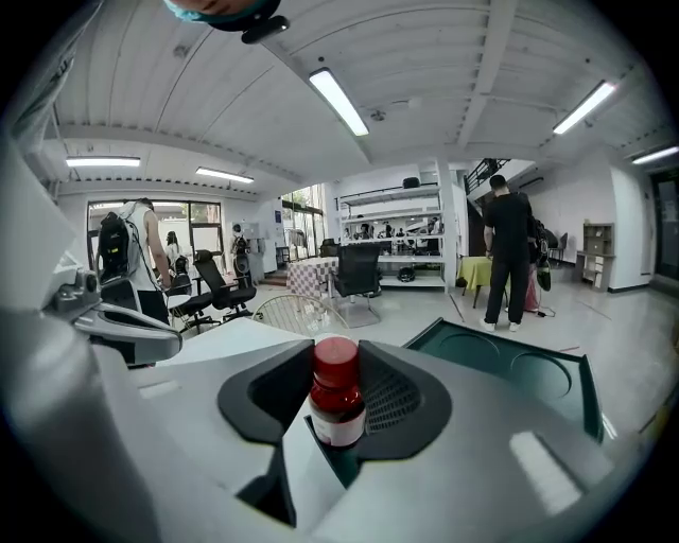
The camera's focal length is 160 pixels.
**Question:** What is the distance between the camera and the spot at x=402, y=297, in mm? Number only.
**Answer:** 2764

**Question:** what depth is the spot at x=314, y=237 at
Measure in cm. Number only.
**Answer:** 636.3

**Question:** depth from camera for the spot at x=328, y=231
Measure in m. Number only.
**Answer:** 6.101

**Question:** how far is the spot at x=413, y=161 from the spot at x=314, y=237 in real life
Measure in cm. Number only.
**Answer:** 438.1

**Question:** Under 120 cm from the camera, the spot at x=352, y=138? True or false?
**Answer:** false

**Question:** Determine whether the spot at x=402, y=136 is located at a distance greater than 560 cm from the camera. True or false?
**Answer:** false

